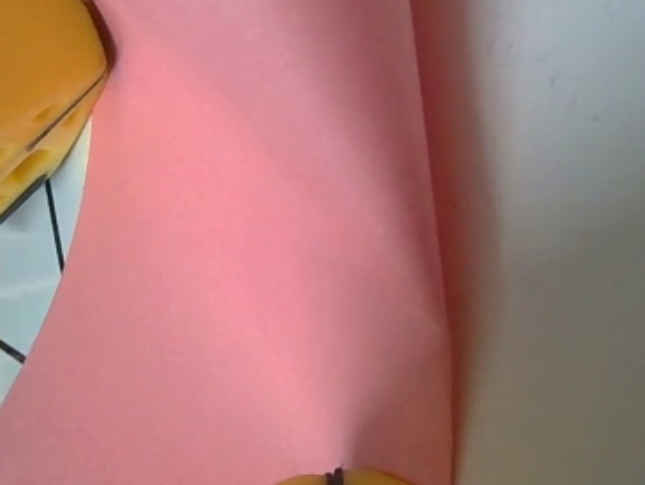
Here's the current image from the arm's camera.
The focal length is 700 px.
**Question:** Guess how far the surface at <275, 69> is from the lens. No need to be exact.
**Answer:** 0.08 m

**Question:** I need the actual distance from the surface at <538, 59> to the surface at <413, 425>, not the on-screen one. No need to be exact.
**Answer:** 0.04 m

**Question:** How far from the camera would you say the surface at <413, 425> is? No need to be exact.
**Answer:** 0.08 m

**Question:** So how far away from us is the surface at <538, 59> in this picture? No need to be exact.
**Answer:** 0.06 m

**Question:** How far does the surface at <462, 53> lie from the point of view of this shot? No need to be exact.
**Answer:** 0.07 m

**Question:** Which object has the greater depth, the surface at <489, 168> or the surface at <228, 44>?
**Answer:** the surface at <228, 44>

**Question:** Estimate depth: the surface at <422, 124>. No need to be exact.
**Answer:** 0.07 m

